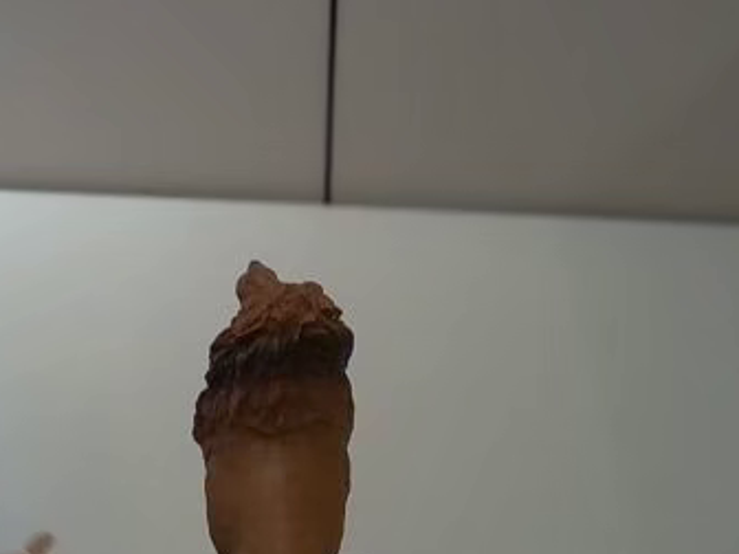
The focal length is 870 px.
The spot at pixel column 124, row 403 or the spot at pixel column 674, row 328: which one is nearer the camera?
spot at pixel column 124, row 403
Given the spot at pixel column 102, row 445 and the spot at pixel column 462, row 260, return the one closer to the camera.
spot at pixel column 102, row 445
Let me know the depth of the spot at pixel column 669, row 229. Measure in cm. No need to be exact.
52
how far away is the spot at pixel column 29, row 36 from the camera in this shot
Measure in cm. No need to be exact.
49
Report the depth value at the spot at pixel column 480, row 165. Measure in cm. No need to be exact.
52
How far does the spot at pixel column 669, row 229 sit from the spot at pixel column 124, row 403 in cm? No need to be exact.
32
